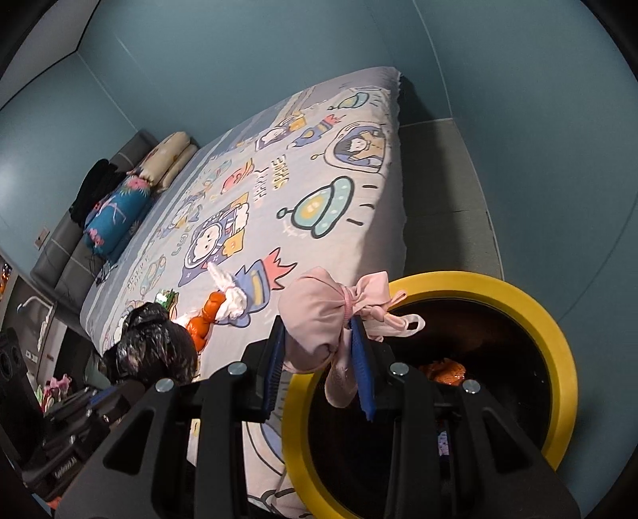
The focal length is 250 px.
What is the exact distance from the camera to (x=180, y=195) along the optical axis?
3.903 feet

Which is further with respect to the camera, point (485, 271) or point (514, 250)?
point (485, 271)

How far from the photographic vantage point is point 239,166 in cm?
88.8

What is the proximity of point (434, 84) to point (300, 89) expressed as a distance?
88.5 centimetres

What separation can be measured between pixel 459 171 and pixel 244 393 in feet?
4.050

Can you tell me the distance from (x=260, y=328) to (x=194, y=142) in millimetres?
2246

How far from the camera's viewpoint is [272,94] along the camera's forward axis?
143.5cm

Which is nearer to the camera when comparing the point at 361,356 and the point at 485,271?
the point at 361,356

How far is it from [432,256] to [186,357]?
2.787ft

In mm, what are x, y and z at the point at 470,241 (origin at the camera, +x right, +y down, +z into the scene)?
(553, -65, 770)

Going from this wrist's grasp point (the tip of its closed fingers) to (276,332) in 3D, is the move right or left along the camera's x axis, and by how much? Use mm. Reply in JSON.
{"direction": "left", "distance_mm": 20}

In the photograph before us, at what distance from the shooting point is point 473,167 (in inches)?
37.03

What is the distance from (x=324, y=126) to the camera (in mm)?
721

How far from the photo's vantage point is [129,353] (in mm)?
115

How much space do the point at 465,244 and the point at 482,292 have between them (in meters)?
0.708

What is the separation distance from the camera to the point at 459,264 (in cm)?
74.6

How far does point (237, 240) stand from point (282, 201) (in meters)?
0.141

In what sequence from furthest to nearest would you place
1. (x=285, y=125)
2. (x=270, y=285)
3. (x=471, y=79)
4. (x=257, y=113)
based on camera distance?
(x=257, y=113)
(x=285, y=125)
(x=471, y=79)
(x=270, y=285)

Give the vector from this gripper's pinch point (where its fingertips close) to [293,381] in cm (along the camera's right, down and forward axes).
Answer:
(-2.6, 8.3, 9.0)

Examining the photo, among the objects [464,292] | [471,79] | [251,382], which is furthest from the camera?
[471,79]

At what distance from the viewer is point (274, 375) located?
8.1 cm

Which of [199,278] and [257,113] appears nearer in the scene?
[199,278]

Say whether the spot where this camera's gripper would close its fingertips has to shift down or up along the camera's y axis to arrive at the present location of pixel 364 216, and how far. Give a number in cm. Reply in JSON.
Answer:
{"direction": "up", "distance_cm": 11.2}

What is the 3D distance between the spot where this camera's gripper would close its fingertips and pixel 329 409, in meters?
0.156

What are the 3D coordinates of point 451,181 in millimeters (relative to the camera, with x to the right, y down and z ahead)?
(612, -360, 972)

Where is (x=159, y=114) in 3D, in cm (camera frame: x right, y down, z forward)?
(-151.3, -137.9, 165.8)

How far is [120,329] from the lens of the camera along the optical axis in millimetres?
675
